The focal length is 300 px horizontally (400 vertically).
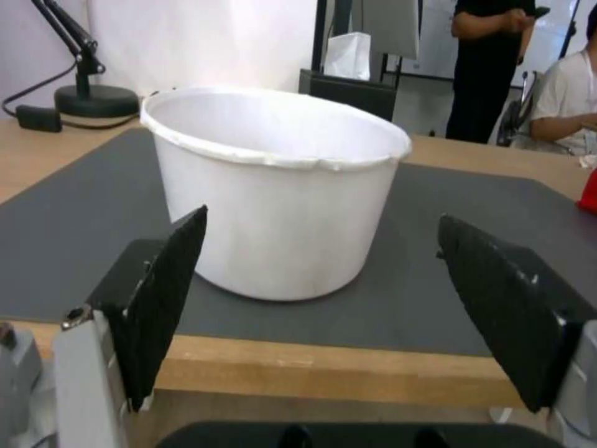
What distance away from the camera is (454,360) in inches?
8.67

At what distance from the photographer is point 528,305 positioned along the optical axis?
7.8cm

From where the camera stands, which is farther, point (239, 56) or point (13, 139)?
point (239, 56)

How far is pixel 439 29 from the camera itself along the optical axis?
263.7cm

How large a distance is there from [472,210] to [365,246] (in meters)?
0.268

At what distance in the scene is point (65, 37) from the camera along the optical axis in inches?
22.24

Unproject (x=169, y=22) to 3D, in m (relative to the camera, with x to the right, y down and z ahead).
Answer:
(-0.311, -0.366, 0.727)

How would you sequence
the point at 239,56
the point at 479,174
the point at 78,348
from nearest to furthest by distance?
1. the point at 78,348
2. the point at 479,174
3. the point at 239,56

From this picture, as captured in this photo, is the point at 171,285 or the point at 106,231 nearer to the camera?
the point at 171,285

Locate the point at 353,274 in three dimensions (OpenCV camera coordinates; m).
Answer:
(0.049, 0.033, 0.266)

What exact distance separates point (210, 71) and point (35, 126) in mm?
392

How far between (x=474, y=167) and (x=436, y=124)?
263.5 centimetres

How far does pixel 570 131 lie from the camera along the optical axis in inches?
64.54

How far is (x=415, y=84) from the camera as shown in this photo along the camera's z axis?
9.348ft

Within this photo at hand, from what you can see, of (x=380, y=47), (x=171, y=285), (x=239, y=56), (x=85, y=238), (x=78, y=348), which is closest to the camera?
(x=78, y=348)

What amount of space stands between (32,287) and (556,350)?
0.296 metres

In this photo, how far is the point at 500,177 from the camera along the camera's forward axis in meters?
0.592

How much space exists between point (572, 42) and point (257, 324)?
360.9cm

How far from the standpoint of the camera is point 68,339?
0.071 meters

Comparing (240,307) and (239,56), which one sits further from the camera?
(239,56)

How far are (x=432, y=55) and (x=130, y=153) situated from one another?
287.5 centimetres

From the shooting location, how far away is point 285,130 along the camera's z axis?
1.245 feet

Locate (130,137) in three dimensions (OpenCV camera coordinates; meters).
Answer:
(-0.279, -0.107, 0.501)
